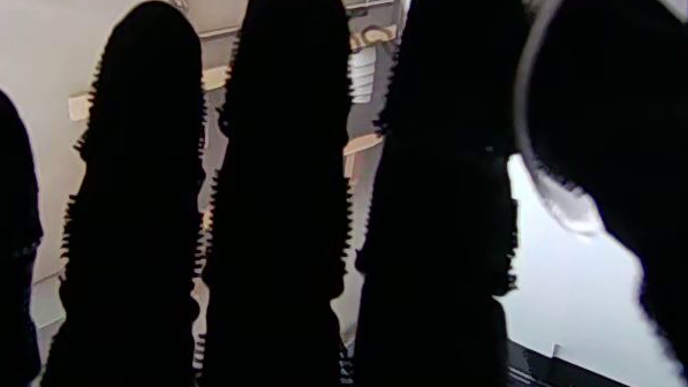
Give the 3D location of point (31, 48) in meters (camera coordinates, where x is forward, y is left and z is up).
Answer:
(0.593, 0.318, 0.146)

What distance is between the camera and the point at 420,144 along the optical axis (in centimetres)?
9.6

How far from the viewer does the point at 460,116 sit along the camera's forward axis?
93 mm

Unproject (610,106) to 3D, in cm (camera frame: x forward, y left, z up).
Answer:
(7.6, -3.0, 1.0)

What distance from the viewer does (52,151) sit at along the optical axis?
25.36 inches

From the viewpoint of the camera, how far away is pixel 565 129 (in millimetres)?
80

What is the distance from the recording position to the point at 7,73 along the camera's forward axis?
0.58 m

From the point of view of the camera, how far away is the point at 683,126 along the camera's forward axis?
7.0cm

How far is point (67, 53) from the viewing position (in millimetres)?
624

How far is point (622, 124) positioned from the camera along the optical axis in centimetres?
7.4

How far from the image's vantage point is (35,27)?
58.8 cm
